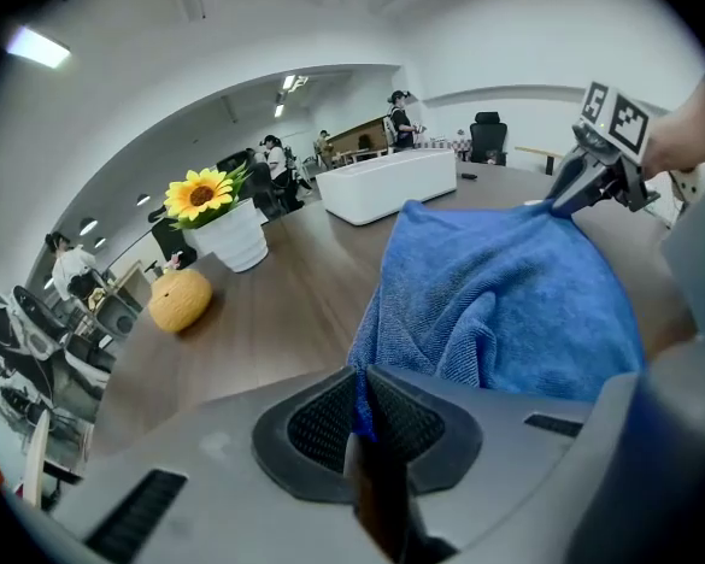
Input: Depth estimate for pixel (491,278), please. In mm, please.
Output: 130 millimetres
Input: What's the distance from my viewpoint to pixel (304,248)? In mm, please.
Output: 288 millimetres
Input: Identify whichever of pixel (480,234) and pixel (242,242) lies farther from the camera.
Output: pixel (242,242)
